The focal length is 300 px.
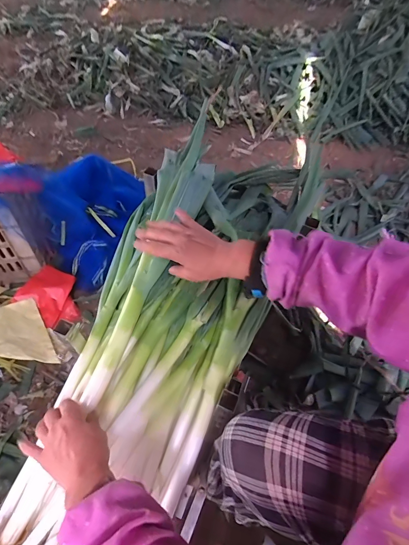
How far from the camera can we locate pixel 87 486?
0.976ft

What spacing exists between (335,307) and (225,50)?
2417 millimetres

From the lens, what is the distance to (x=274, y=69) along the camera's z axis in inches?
78.10

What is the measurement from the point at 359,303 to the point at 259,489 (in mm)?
239

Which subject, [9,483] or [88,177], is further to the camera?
[88,177]

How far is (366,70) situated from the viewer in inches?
73.26

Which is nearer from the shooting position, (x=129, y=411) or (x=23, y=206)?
(x=129, y=411)

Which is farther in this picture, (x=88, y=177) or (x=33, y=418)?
(x=88, y=177)

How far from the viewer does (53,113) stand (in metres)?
1.78

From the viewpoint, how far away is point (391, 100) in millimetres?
1831

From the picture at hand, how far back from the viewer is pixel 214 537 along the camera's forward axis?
0.62m

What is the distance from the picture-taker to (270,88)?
6.306ft

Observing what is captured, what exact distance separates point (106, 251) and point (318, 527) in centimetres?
91.0

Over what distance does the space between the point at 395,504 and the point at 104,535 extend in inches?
10.08

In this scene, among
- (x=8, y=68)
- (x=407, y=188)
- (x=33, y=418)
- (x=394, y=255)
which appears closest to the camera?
(x=394, y=255)

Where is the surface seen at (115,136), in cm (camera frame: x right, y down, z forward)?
(-48.6, -71.3, 169.0)

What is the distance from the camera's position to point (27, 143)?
5.362 ft

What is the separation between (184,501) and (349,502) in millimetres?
509

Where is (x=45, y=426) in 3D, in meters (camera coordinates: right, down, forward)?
(-0.220, 0.214, 0.383)

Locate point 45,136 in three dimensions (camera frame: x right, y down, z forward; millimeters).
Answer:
(-870, -722, 1691)

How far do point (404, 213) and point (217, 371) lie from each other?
1.31 meters

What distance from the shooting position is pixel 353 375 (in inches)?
35.18

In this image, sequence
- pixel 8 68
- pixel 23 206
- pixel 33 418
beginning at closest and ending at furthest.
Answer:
pixel 33 418
pixel 23 206
pixel 8 68
